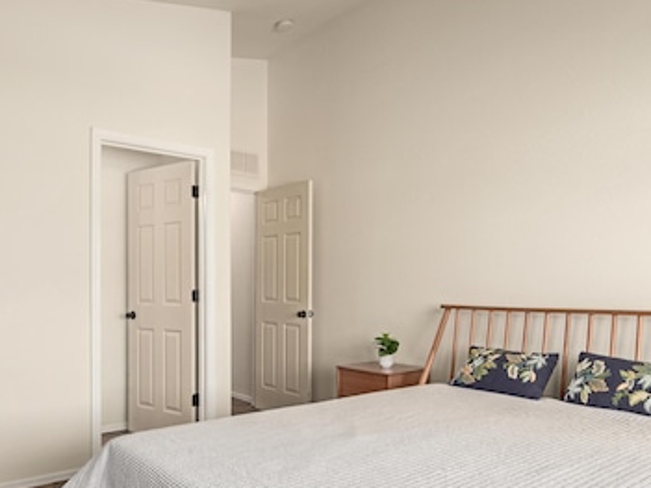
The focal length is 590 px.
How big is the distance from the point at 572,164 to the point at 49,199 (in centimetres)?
288

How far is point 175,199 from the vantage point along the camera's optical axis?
410 centimetres

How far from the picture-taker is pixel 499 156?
140 inches

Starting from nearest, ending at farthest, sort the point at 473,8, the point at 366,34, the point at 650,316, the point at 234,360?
1. the point at 650,316
2. the point at 473,8
3. the point at 366,34
4. the point at 234,360

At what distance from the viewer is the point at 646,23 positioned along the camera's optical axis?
298 centimetres

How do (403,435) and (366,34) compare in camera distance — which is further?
(366,34)

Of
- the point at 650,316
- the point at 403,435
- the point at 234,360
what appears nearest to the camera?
the point at 403,435

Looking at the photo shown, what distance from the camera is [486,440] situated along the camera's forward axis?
209 centimetres

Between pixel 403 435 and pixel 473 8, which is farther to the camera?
pixel 473 8

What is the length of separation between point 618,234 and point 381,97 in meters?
1.94

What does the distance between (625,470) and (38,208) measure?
121 inches

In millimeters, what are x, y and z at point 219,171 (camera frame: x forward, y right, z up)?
(4084, -731, 487)

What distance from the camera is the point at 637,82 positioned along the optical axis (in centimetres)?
300

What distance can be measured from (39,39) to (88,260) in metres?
1.27

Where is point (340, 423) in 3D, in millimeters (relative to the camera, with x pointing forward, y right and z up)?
(2296, 57, -714)

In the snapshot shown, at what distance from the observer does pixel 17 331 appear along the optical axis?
3186 millimetres

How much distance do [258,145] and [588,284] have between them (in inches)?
121

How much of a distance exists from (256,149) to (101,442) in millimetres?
2731

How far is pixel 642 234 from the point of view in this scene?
2932 millimetres

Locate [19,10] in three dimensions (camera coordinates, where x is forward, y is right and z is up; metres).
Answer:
(3.32, -1.70, 1.29)

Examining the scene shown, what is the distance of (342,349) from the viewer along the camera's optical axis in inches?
176

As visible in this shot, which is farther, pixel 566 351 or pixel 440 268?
pixel 440 268

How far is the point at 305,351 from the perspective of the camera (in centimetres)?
466
